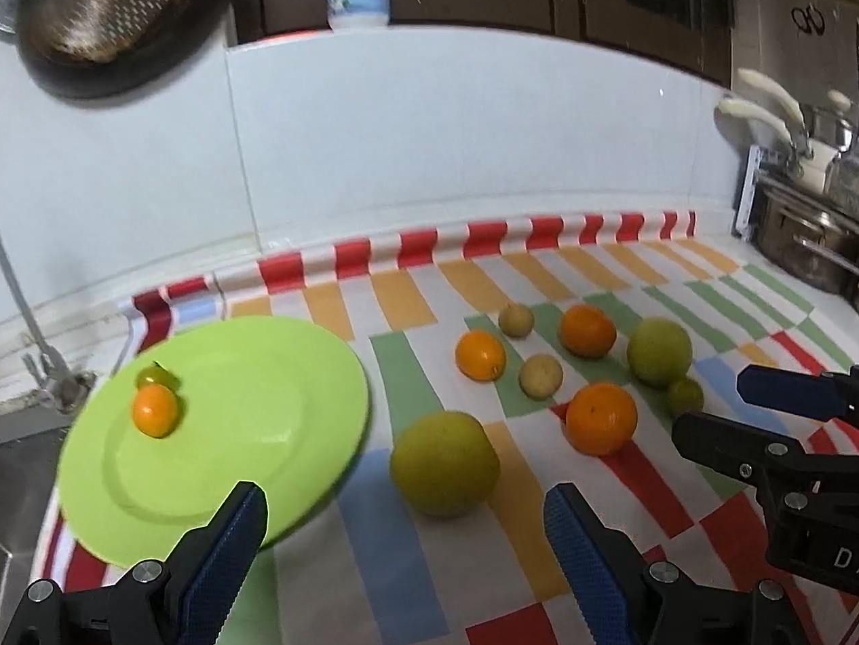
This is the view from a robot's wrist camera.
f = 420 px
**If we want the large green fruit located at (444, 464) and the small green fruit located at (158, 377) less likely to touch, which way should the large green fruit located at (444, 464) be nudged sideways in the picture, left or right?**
Right

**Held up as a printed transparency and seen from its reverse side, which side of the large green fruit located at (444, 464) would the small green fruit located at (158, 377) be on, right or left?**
Right

